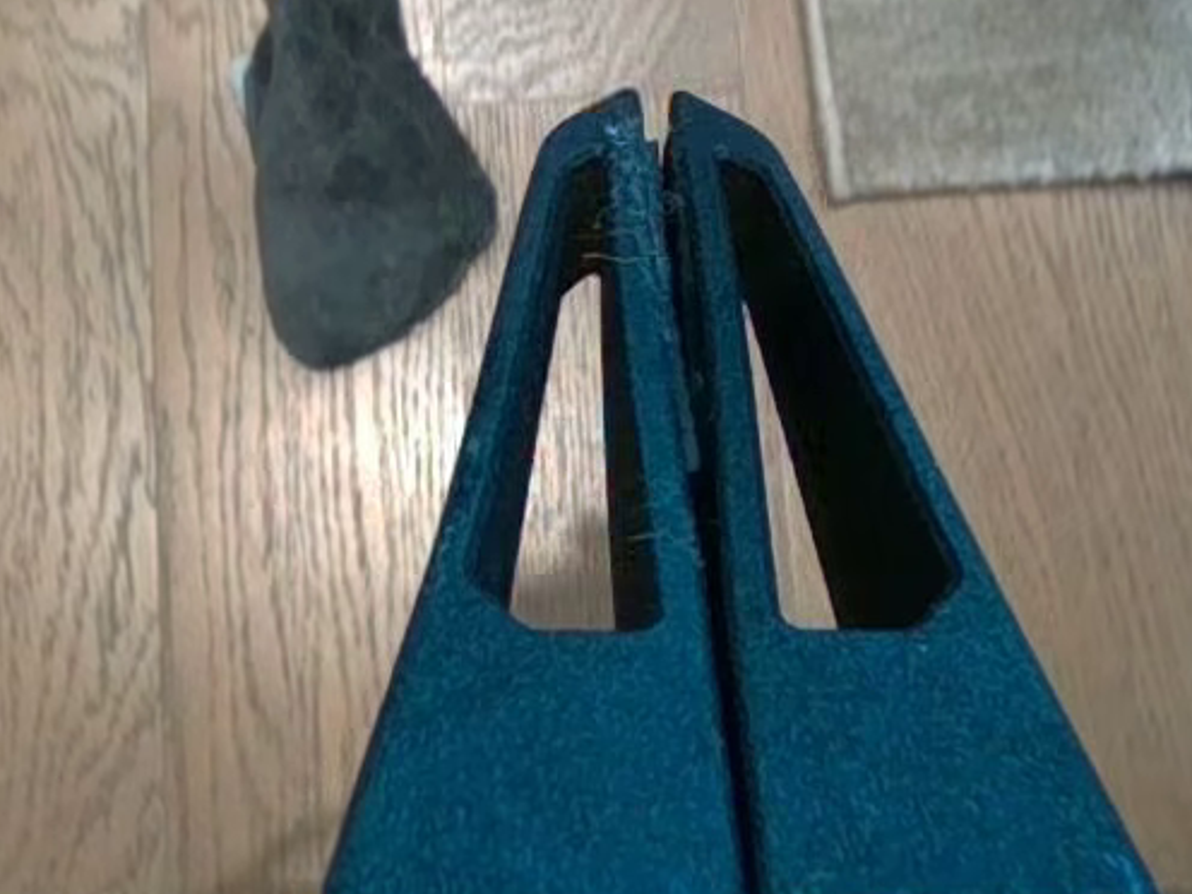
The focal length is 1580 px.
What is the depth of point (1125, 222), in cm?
65.9
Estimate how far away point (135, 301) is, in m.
0.65
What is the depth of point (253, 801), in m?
0.61
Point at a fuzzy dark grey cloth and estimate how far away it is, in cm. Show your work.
Pixel: (376, 205)
Edges: (256, 161), (464, 137)
Span in pixels = sqrt((464 - 256)^2 + (161 - 137)^2) = 209 px
Physical span: about 8.6 cm
Depth = focal length * physical span / span in pixels = 1580 * 8.6 / 209 = 65.0 cm
